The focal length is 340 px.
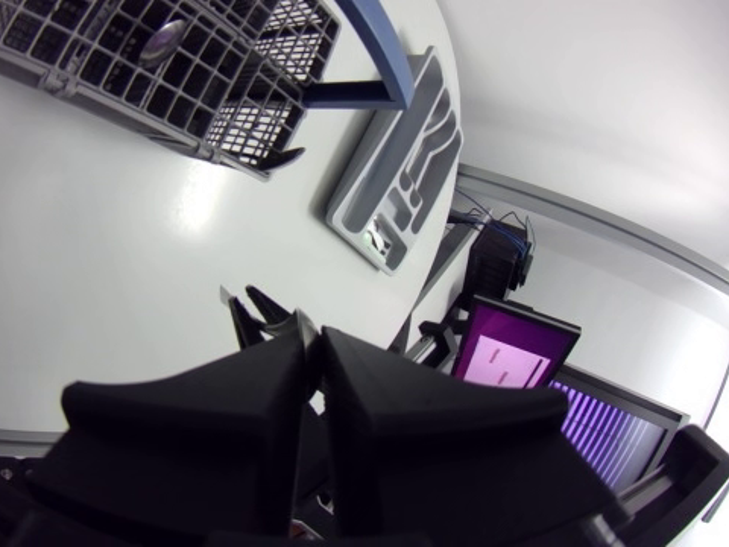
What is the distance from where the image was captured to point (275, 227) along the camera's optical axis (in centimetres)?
41.8

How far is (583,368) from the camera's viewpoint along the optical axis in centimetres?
180.6

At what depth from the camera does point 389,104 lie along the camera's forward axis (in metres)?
0.188

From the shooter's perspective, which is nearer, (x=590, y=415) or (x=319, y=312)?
(x=319, y=312)

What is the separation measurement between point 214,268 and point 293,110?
214 millimetres

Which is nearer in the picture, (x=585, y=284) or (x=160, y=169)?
(x=160, y=169)

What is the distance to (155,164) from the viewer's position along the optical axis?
0.256m

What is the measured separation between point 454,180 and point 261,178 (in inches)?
32.15

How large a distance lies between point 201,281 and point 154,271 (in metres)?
0.063

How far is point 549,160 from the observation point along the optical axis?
1.018 metres

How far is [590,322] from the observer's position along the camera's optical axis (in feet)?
5.979

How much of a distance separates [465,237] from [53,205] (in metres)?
1.319

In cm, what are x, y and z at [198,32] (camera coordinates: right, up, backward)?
(-9.0, 13.7, -14.3)

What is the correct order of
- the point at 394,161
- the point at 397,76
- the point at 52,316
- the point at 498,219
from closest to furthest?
the point at 397,76
the point at 52,316
the point at 394,161
the point at 498,219

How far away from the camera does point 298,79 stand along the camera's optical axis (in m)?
0.214

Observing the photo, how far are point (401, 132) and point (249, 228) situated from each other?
12.78 inches

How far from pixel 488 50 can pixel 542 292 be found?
5.570 feet

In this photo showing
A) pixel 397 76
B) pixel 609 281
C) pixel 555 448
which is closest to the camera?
pixel 555 448

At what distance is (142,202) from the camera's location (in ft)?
0.849

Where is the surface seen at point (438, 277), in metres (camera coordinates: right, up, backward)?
(0.248, -0.015, -1.138)

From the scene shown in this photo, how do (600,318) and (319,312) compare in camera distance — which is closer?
(319,312)

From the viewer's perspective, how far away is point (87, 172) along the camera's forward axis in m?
0.203

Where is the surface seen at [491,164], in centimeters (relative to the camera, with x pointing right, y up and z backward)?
(51.2, 41.5, -125.2)
